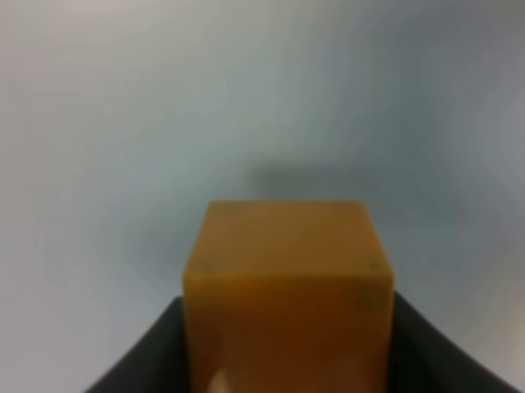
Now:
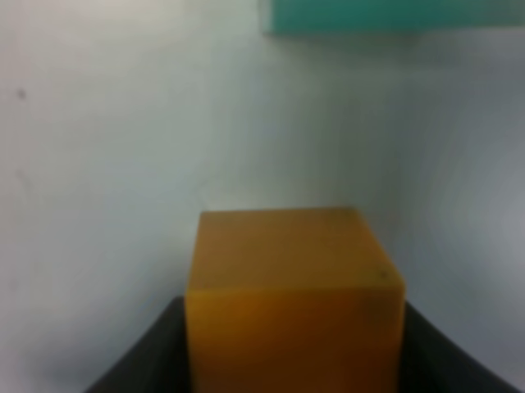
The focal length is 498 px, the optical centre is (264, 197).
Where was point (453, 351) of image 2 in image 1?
on the gripper
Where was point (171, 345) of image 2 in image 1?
on the gripper
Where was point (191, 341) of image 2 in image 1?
moved
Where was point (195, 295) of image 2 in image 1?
moved
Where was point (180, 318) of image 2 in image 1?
on the gripper
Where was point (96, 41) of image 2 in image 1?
out of view
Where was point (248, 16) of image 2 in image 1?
out of view
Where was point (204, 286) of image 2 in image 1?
moved
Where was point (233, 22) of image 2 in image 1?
out of view
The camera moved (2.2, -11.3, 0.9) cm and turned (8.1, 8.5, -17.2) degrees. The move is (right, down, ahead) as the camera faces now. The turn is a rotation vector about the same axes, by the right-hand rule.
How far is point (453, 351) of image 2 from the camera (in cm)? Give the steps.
Match in image 1: it moves with the camera, so can't triangulate
Estimated depth ≈ 10.4 cm
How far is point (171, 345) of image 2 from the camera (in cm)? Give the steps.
Match in image 1: it moves with the camera, so can't triangulate
Estimated depth ≈ 10.1 cm
